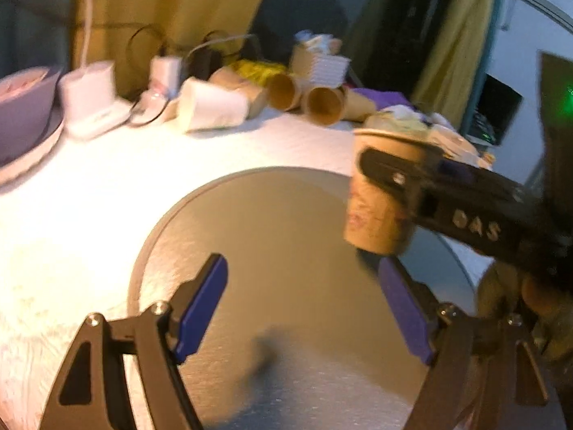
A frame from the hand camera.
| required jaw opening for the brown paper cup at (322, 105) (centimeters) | 7.5 |
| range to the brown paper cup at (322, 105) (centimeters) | 44.1 |
